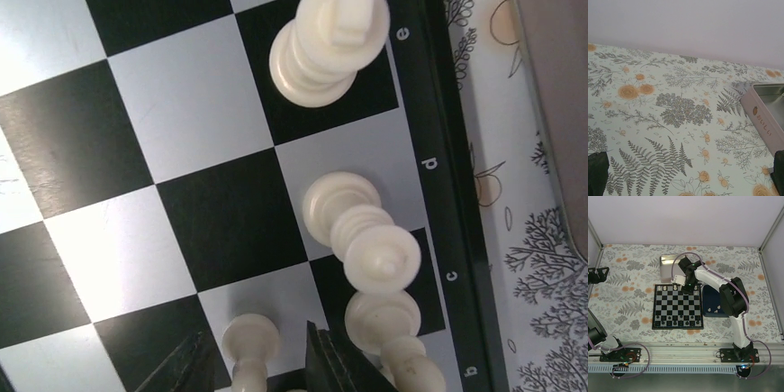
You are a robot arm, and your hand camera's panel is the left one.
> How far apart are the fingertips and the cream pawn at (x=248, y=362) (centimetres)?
0.5 centimetres.
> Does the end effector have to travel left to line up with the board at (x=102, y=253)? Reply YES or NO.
YES.
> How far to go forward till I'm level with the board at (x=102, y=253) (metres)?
0.016 metres.
